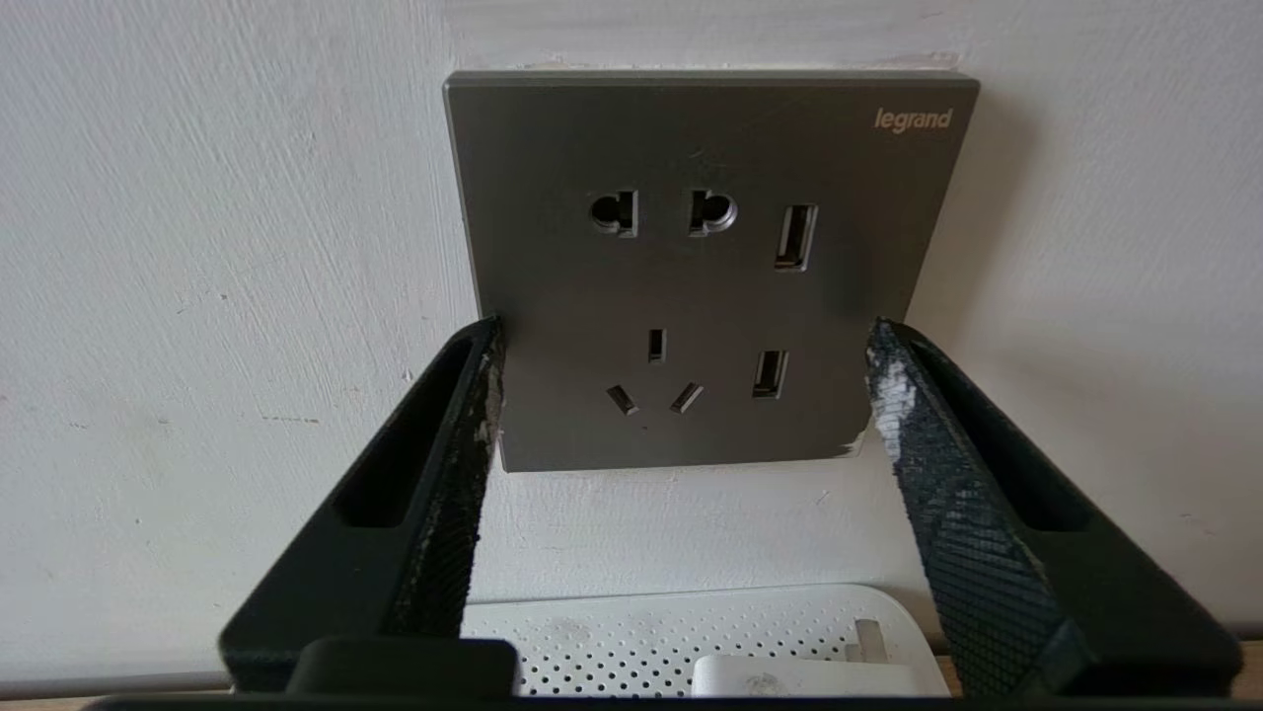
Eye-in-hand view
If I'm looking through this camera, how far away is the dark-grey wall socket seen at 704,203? 11.6 centimetres.
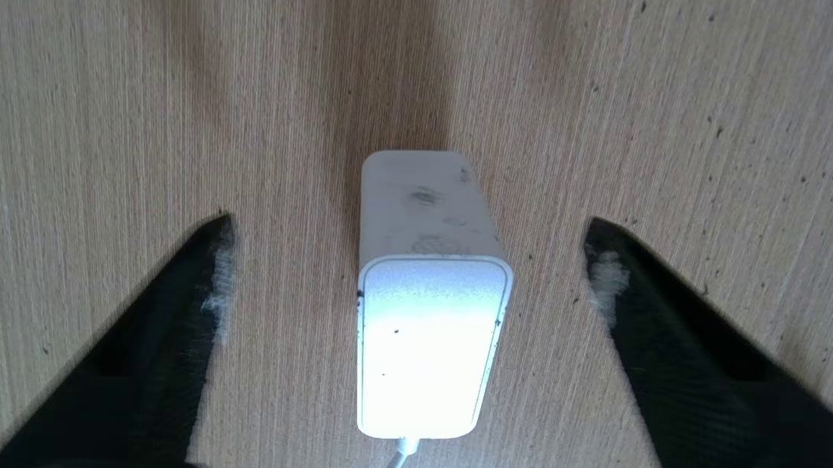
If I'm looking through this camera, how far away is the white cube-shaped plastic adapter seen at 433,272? 9.7 centimetres.
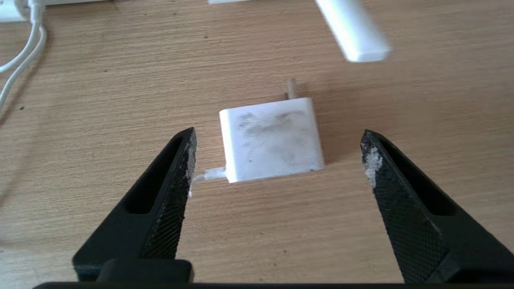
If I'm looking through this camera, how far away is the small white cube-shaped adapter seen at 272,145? 16.0 centimetres.
